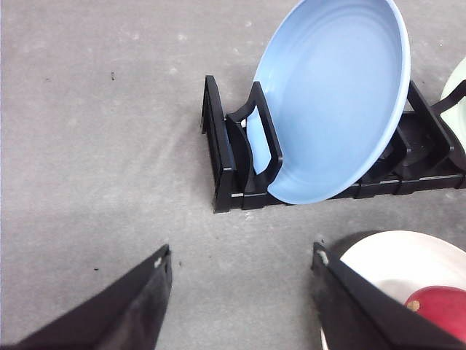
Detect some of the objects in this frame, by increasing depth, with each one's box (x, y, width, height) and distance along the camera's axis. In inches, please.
- red apple: [405, 286, 61, 57]; 9.7 in
- blue plate: [247, 0, 163, 204]; 12.4 in
- white plate: [341, 230, 125, 74]; 13.2 in
- black dish rack: [201, 76, 265, 137]; 14.9 in

